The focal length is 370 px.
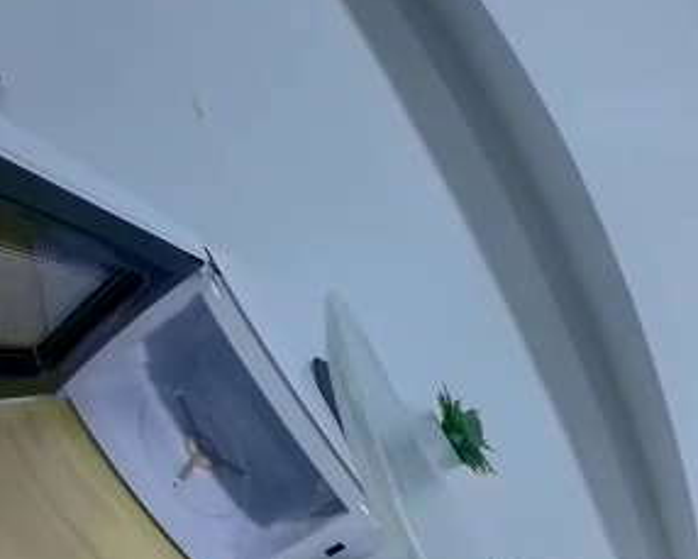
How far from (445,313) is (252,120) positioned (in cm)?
51.8

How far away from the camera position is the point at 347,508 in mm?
350

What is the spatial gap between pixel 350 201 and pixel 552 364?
1.623ft

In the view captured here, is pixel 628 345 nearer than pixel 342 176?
Yes

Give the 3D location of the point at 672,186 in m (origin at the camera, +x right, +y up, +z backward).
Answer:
(0.524, 0.203, -0.496)

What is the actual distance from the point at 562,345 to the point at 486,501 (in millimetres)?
364

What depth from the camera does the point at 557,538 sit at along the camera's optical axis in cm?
58.1

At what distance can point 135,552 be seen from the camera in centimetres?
33.4

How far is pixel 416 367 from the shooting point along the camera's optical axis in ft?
2.17

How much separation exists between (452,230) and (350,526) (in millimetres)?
528

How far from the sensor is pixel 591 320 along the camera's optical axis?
630mm

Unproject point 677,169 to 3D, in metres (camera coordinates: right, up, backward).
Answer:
(0.537, 0.239, -0.499)

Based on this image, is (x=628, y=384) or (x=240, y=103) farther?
(x=240, y=103)

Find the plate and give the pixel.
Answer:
(430, 521)

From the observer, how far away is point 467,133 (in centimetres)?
69.8

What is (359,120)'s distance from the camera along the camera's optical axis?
72.3 centimetres

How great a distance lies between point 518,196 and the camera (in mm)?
674
